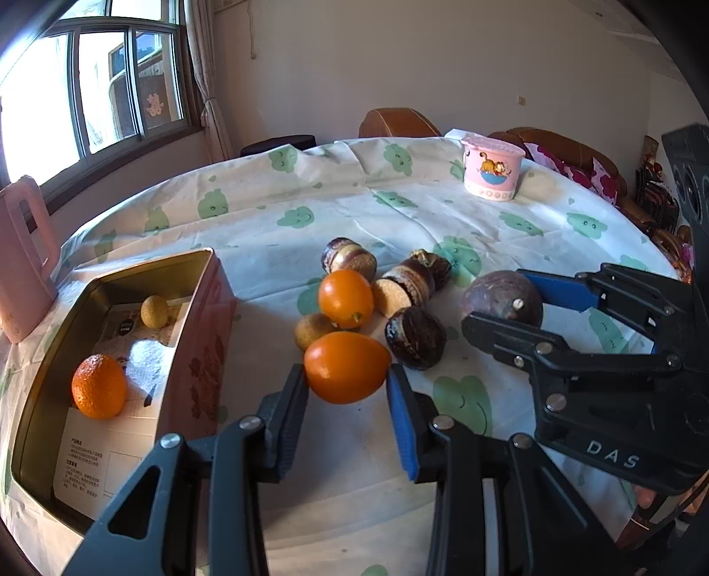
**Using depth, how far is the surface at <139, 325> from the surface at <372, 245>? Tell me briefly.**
Roughly 22.3 centimetres.

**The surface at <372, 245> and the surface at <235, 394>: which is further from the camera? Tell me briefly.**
The more distant is the surface at <372, 245>.

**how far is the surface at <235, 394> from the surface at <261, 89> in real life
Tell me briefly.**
Somewhere around 254.8 centimetres.

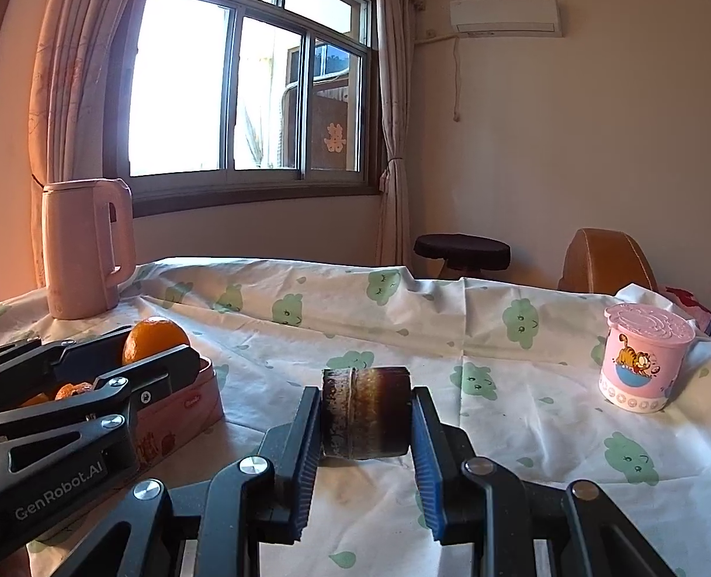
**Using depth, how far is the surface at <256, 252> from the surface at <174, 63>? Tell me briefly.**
Roughly 97.5 centimetres.

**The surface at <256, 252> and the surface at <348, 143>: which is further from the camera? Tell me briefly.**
The more distant is the surface at <348, 143>.

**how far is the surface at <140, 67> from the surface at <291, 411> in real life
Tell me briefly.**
Somewhere around 148.3 centimetres.

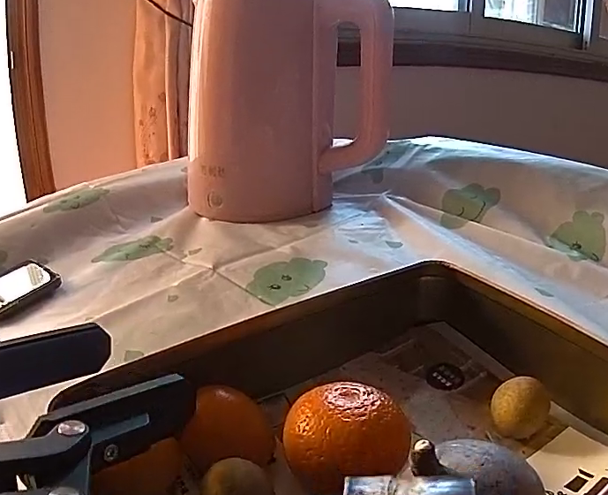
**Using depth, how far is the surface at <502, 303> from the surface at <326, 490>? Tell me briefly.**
Roughly 12.2 centimetres.

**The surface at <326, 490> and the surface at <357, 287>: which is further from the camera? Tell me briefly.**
The more distant is the surface at <357, 287>.

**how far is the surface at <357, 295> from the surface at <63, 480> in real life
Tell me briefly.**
Somewhere around 16.5 centimetres.

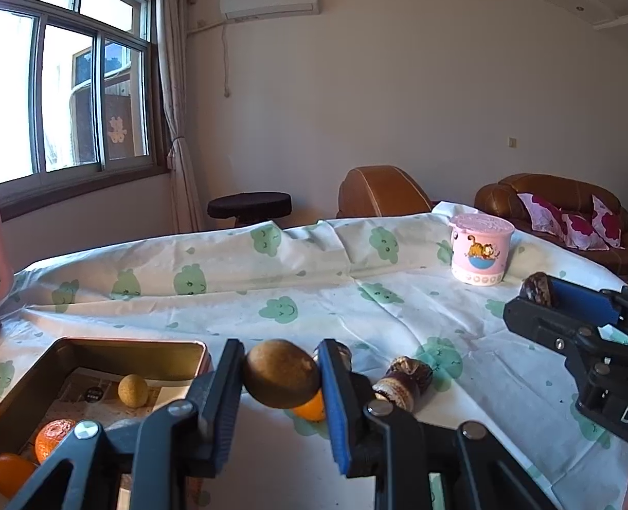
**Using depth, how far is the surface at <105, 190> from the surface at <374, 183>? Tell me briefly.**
Roughly 141.2 centimetres.

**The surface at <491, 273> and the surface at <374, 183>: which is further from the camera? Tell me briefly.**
The more distant is the surface at <374, 183>.

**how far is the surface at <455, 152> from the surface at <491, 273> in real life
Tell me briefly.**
Somewhere around 234.2 centimetres.

